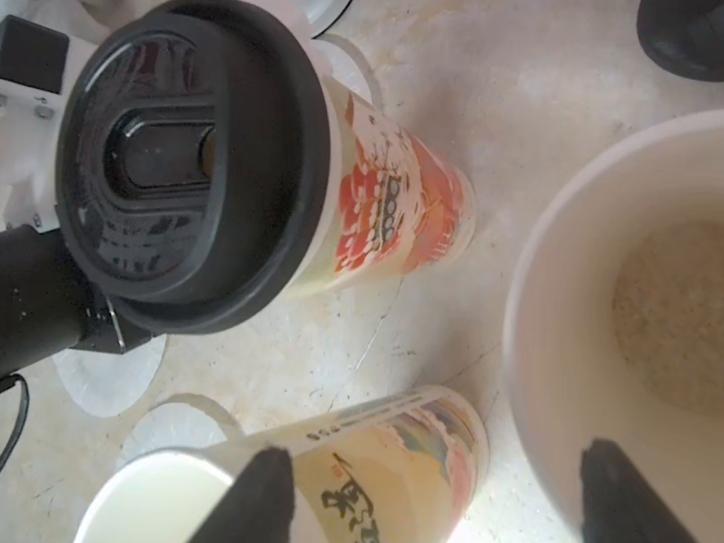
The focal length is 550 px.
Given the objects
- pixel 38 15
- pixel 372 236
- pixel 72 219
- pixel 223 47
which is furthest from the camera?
pixel 38 15

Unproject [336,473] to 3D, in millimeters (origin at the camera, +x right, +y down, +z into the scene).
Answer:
(-6, 56, 182)

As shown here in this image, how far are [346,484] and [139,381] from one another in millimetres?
282

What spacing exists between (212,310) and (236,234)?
0.025m

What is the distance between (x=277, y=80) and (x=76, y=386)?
38.3cm

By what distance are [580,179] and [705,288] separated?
0.122 metres

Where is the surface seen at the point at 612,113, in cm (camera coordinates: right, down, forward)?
(12.9, -7.5, 25.9)

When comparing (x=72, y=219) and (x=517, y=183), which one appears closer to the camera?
(x=72, y=219)

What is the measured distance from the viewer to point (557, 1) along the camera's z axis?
27.2 centimetres

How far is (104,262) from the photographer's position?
16.1cm

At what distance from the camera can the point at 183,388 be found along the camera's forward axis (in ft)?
1.324

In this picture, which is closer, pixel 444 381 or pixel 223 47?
pixel 223 47

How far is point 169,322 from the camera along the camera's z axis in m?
0.163

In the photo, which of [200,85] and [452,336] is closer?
[200,85]

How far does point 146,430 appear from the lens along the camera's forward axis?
0.415m

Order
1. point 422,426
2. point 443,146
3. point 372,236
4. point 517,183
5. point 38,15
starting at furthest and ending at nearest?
point 38,15 → point 443,146 → point 517,183 → point 422,426 → point 372,236

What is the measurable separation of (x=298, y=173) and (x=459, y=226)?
14.3 centimetres

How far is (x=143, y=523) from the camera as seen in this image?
0.613ft

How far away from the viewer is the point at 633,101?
0.254 m

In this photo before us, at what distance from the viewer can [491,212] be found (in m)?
0.293

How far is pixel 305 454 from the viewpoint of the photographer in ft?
0.596

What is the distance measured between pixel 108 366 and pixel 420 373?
246mm

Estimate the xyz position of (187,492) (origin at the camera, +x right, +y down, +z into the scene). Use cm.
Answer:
(-5.0, 5.9, 18.1)
